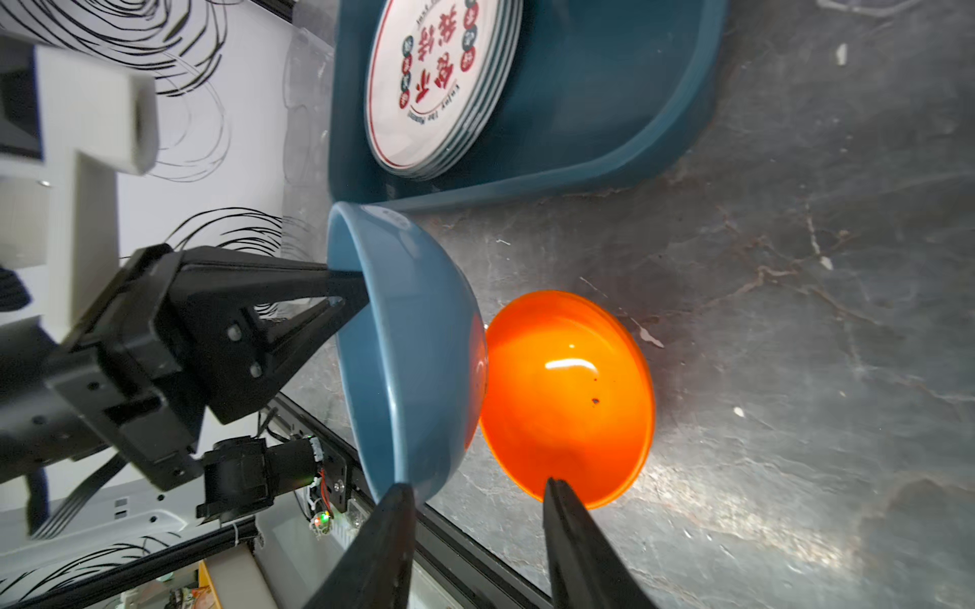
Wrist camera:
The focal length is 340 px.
To reach the dark teal plastic bin at x=604, y=108, which way would the top plate at x=434, y=36 need to slide across the image, right or left?
right

Tell me: right or left, which direction moves the gripper away from the orange bowl at x=566, y=411?
left

What's the vertical direction in the image for the gripper to retreat from the dark teal plastic bin at x=604, y=108?
down

Which way, up or down in the image, would the orange bowl at x=566, y=411 have to slide to end up at the top plate at x=434, y=36?
up

